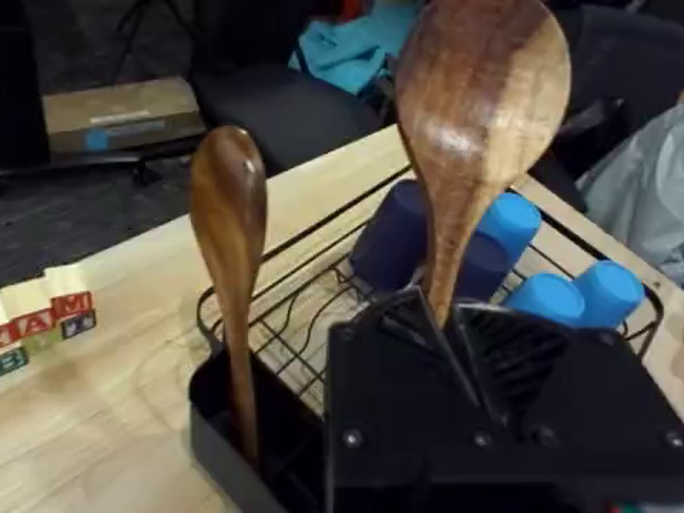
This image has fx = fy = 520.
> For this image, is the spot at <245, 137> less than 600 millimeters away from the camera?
yes
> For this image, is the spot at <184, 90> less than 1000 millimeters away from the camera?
no
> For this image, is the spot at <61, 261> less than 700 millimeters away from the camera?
no
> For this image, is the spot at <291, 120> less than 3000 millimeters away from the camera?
yes
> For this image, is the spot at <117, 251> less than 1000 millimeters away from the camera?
yes
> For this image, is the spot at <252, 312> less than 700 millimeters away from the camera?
yes
